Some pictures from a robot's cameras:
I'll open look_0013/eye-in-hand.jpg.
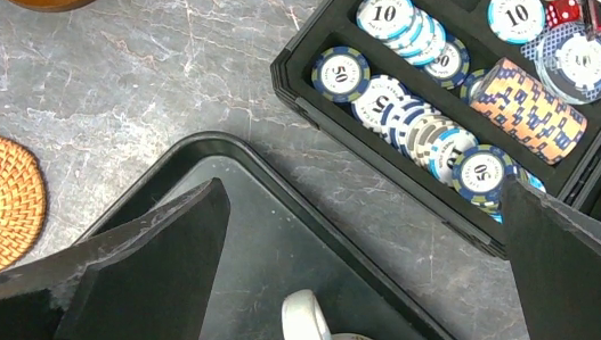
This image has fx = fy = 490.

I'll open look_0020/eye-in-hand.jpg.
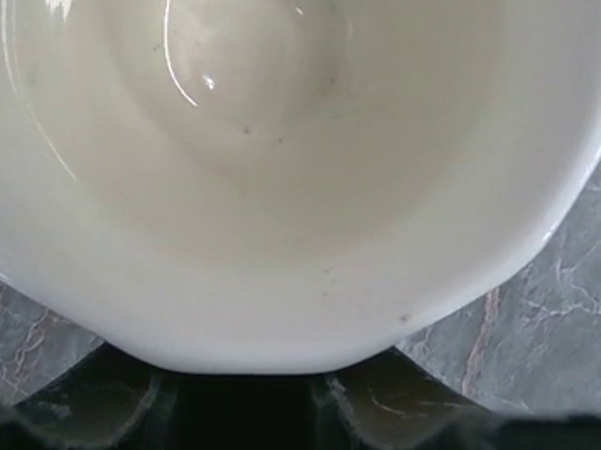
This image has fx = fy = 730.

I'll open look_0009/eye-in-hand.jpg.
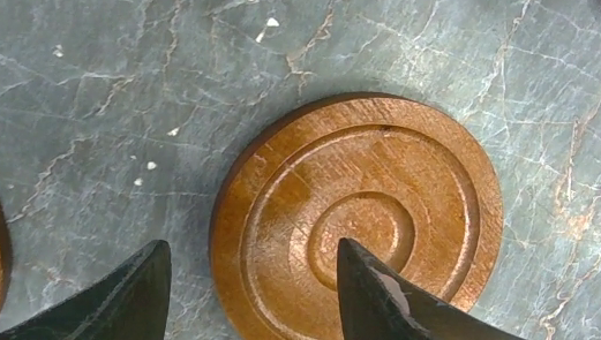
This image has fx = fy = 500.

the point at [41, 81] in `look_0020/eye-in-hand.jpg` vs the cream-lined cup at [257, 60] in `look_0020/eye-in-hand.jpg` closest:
the point at [41, 81] in `look_0020/eye-in-hand.jpg`
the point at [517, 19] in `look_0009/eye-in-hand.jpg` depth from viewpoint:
7.2 in
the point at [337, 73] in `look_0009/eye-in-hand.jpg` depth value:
6.7 in
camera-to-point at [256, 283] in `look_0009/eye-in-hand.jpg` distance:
6.9 in
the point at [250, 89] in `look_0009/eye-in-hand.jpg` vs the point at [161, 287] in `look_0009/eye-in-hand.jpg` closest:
the point at [161, 287] in `look_0009/eye-in-hand.jpg`
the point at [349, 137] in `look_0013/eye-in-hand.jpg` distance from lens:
12.6 in
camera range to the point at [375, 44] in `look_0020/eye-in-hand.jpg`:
4.4 in
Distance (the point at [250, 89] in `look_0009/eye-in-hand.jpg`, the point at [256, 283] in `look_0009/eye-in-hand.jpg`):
2.6 in
